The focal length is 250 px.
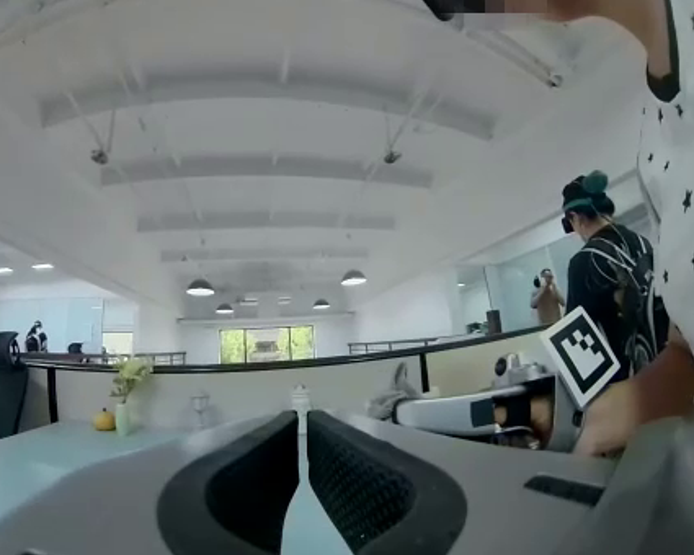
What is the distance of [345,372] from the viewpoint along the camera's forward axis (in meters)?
1.044

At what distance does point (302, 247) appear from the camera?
5.896 metres

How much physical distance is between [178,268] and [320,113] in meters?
4.969

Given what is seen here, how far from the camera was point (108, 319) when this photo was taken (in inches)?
146.70

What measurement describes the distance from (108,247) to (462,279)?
22.211 ft

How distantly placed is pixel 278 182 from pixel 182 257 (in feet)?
10.194

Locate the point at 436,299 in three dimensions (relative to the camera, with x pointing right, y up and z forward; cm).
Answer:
(168.8, -40.0, 461.3)

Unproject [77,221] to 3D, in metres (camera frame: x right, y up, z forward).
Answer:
(-3.534, 0.844, 2.076)

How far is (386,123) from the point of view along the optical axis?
2886 mm

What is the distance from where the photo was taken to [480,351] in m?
1.304

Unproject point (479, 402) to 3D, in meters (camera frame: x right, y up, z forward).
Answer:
(0.103, -0.092, 0.169)

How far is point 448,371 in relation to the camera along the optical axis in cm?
121.2

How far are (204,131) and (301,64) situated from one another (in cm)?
149.2

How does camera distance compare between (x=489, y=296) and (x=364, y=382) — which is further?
(x=489, y=296)

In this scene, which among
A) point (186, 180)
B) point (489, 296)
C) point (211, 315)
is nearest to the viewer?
point (186, 180)

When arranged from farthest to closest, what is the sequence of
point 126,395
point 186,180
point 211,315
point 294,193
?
1. point 211,315
2. point 294,193
3. point 186,180
4. point 126,395

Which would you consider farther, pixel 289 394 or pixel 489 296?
pixel 489 296

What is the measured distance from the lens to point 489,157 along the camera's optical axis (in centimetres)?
335.8

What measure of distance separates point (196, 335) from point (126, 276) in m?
2.296

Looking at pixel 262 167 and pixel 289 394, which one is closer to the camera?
pixel 289 394

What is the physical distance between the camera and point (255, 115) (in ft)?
8.380

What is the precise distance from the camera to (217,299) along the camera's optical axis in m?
5.617

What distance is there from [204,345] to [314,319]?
277.1cm
